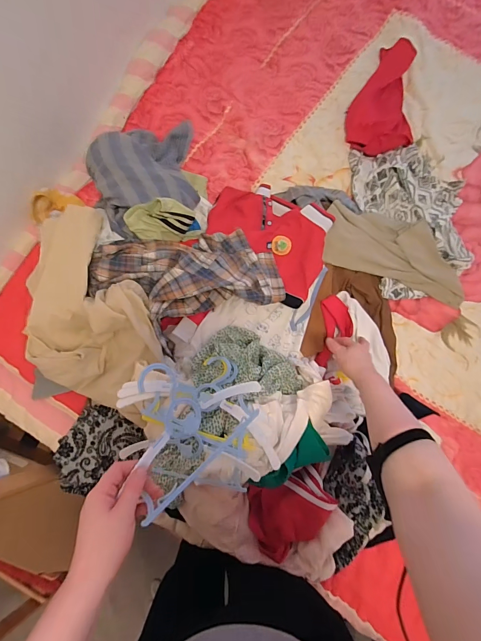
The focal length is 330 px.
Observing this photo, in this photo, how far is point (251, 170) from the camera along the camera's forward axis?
0.87 m

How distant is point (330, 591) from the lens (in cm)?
74.7

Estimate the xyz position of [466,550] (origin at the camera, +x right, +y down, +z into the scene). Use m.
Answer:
(0.212, 0.215, 0.308)

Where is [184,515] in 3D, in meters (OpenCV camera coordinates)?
(-0.125, 0.432, 0.728)

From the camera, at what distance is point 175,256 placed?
2.395 feet

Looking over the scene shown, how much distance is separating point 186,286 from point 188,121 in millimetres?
475

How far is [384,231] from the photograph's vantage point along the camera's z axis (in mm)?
846

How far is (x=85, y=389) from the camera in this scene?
0.76 m

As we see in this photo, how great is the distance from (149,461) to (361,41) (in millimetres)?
1182

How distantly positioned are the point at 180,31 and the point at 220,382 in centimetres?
94.8

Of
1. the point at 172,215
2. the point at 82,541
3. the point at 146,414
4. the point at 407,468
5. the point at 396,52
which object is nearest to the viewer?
the point at 82,541

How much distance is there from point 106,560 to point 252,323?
0.53 meters

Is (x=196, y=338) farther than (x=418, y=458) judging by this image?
Yes

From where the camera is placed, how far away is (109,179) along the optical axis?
0.72 meters

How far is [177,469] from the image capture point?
2.095ft

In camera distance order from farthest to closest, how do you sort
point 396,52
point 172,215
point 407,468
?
point 396,52 > point 172,215 > point 407,468

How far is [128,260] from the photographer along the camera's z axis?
71.9 cm

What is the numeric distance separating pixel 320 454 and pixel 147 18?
1.14 metres

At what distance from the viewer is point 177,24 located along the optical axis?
898mm

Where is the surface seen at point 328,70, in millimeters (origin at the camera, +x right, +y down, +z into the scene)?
(245, -696, 921)

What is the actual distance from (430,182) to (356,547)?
2.871 ft

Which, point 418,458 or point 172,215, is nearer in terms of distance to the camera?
point 418,458

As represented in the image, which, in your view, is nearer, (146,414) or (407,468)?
(407,468)
